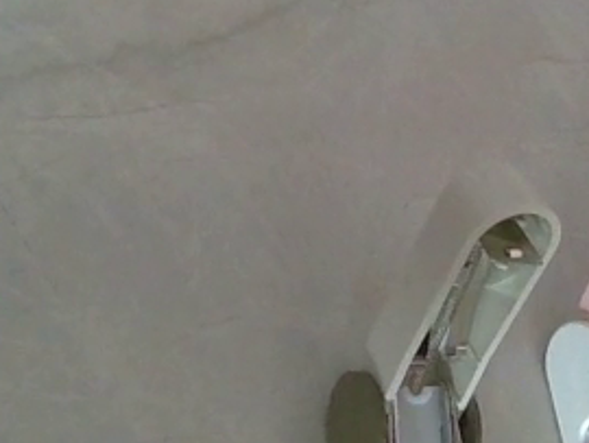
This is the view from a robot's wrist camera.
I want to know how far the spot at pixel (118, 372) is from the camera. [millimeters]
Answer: 190 millimeters
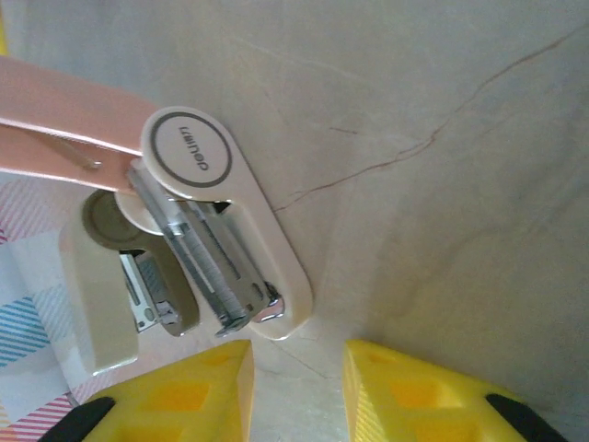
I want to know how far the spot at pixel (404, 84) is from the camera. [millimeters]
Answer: 63 millimeters
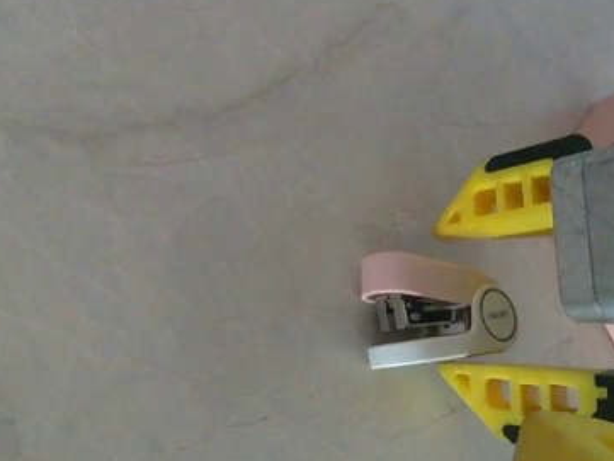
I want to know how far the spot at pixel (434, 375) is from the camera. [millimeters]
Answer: 284 millimeters
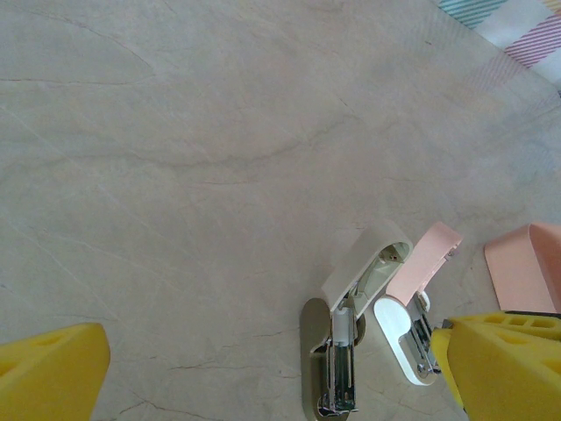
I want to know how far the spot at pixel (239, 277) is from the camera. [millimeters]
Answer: 190 millimeters
